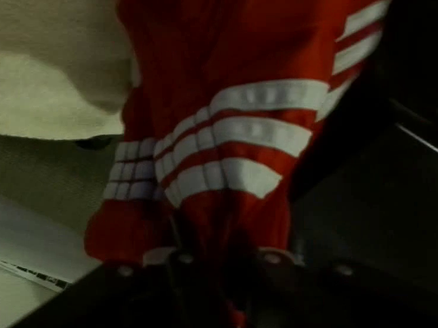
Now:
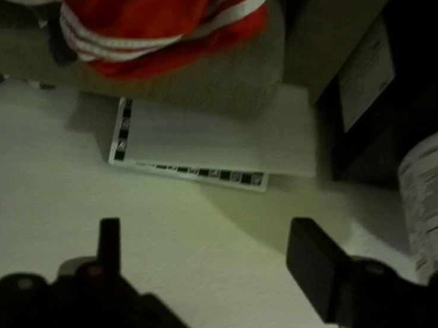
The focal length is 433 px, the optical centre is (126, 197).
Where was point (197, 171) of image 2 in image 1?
[36, 273]
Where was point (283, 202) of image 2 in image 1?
hidden
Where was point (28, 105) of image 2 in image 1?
out of view
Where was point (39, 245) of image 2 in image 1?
out of view
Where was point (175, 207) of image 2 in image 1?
[4, 303]
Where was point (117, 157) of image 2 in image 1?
out of view
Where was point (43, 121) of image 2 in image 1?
out of view
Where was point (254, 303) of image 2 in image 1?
out of view
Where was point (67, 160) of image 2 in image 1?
out of view
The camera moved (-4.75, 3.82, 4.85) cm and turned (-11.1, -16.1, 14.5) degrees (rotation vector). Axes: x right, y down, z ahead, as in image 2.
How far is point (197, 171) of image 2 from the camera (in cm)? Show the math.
In image 1: (36, 273)
Lens distortion: small
Without the rotation = (36, 273) rotated by (11.1, 16.1, -14.5) degrees = (169, 192)
Parallax in x = 169 − 197 = -28 px
Pixels from centre = 169 − 126 = 43 px
Depth = (focal length × move right − pixels from centre × move ahead) ÷ parallax = (433 × (-4.75) − 43 × 4.85) ÷ (-28) = (-2056.75 − 208.55) ÷ (-28) = -2265.3 ÷ (-28) = 80.9 cm
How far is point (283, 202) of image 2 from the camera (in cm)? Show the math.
In image 1: hidden, so can't triangulate
Depth by eye ≈ 79.3 cm
